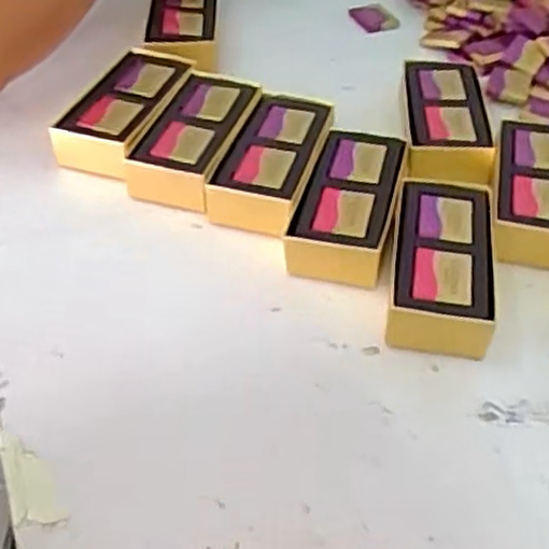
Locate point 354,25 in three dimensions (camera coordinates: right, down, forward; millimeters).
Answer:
(73, -227, 709)

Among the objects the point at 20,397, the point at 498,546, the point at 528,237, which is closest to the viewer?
the point at 498,546

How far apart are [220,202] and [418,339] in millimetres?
154

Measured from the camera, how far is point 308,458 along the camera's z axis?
0.384m

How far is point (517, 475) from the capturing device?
375mm

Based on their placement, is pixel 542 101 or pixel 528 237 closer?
pixel 528 237

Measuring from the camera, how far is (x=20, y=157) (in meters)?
0.549

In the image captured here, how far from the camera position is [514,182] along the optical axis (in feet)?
1.585

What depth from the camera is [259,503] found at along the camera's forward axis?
367 millimetres

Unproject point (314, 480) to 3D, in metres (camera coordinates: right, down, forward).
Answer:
(0.019, 0.097, 0.373)

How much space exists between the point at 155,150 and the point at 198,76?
9.2 cm

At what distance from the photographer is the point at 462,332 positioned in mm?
408

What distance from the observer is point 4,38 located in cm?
50.8

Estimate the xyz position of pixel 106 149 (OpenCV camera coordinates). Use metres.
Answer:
(-0.111, -0.083, 0.523)

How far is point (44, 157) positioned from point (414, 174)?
0.833 feet

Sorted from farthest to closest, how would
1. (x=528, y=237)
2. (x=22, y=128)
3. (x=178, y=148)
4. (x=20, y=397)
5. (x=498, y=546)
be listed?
(x=22, y=128) > (x=178, y=148) > (x=528, y=237) > (x=20, y=397) > (x=498, y=546)

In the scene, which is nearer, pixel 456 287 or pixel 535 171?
pixel 456 287

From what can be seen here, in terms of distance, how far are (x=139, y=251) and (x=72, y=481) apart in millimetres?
168

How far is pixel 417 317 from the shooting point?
0.409 meters

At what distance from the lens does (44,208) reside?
1.701 ft

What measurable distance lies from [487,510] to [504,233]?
0.171 metres

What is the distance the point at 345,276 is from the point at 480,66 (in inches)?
11.10

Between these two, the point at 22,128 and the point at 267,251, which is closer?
the point at 267,251
